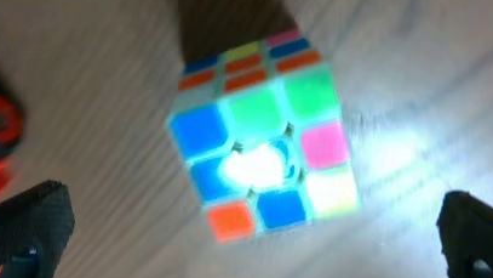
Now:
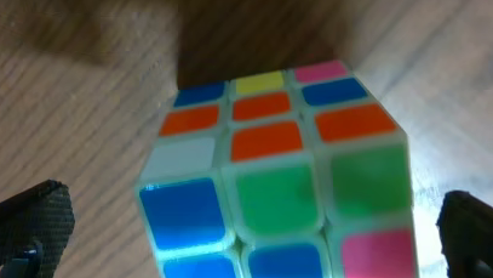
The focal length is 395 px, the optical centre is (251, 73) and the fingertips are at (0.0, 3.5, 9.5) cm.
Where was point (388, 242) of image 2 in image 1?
[328, 132]
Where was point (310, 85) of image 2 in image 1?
[276, 47]
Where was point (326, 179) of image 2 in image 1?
[284, 98]
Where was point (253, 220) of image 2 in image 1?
[244, 130]
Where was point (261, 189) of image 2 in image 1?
[245, 109]
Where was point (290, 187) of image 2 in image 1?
[262, 105]
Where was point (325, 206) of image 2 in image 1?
[286, 115]
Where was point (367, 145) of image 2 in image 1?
[305, 71]
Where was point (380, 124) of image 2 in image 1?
[313, 59]
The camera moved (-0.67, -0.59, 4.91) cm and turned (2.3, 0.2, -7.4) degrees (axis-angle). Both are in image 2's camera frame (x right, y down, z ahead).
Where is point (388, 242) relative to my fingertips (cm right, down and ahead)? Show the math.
Same point in image 1: (328, 132)
Lens distortion: small
Without the rotation = (328, 132) rotated by (-2.3, -0.2, 7.4) degrees = (318, 158)
Parallax in y = 158 - 242 = -84 px
Pixels from centre = 158 - 73 = 85 px
Depth = (focal length * move down - pixels from centre * move ahead) / parallax = (395 * (-0.59) - 85 * 4.91) / (-84) = (-233.05 - 417.35) / (-84) = -650.4 / (-84) = 7.7 cm
Right of the camera = (x - centre x) * depth / focal length = (388 - 251) * 7.7 / 395 = 2.7 cm
Down from the camera = (y - centre y) * depth / focal length = (242 - 73) * 7.7 / 395 = 3.3 cm
From the fingertips = (right, down, depth) - fingertips = (2.7, 3.3, 7.7) - (0.0, 3.5, 9.5) = (2.7, -0.2, -1.8) cm
Would the fingertips close on that exact spot? maybe
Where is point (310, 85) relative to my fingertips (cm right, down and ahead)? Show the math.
Same point in image 1: (276, 47)
Lens distortion: small
Without the rotation = (276, 47) rotated by (-2.3, -0.2, 7.4) degrees = (277, 66)
Parallax in x = 277 - 310 = -33 px
Pixels from centre = 277 - 251 = 26 px
Depth = (focal length * move right - pixels from centre * move ahead) / parallax = (395 * (-0.67) - 26 * 4.91) / (-33) = (-264.65 - 127.66) / (-33) = -392.31 / (-33) = 11.9 cm
Right of the camera = (x - centre x) * depth / focal length = (310 - 251) * 11.9 / 395 = 1.8 cm
Down from the camera = (y - centre y) * depth / focal length = (85 - 73) * 11.9 / 395 = 0.4 cm
From the fingertips = (right, down, depth) - fingertips = (1.8, 0.4, 11.9) - (0.0, 3.5, 9.5) = (1.8, -3.1, 2.4) cm
Would the fingertips close on that exact spot? no
